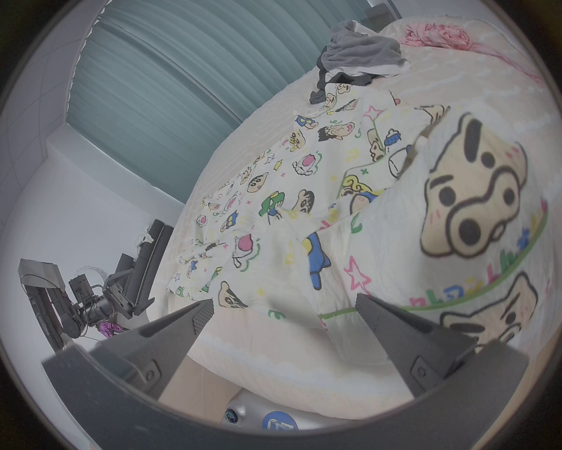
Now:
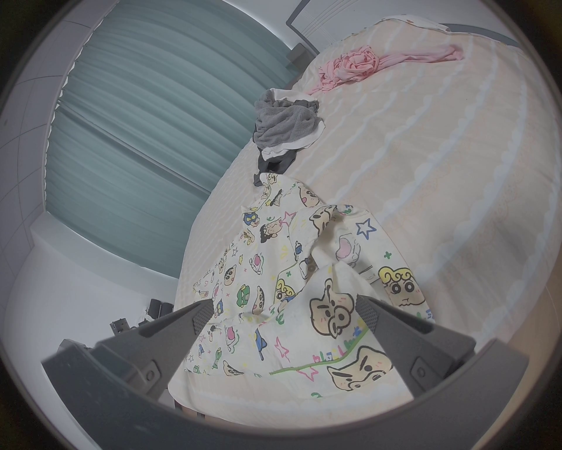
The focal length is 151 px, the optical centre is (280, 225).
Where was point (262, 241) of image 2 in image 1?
[322, 139]
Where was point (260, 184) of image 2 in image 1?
[320, 99]
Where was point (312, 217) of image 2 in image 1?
[419, 107]
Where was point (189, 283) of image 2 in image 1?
[198, 200]
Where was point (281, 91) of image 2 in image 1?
[362, 27]
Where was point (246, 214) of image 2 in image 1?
[300, 117]
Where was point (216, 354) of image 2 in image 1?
[213, 274]
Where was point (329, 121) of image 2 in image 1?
[416, 64]
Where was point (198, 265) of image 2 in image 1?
[214, 182]
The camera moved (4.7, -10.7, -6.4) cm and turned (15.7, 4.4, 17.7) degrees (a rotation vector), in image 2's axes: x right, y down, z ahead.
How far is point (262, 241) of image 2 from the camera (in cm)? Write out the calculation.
Same point in image 1: (322, 139)
Lens distortion: too large to triangulate
Depth ≈ 29.0 cm
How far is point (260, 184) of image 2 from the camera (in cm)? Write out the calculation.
Same point in image 1: (320, 99)
Lens distortion: too large to triangulate
Depth ≈ 45.7 cm
